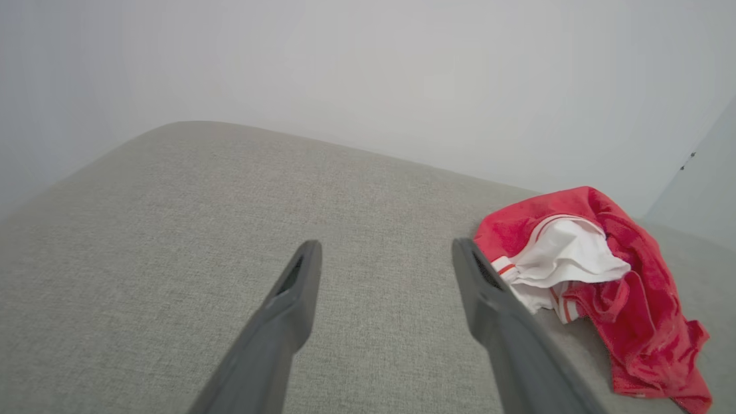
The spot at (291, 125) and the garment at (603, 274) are 58.9cm apart.
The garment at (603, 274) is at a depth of 24.1cm.
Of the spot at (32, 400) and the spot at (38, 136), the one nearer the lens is the spot at (32, 400).
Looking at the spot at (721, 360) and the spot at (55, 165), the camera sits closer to the spot at (721, 360).
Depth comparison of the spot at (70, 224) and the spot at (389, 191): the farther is the spot at (389, 191).
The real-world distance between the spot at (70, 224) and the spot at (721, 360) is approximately 59.8cm.
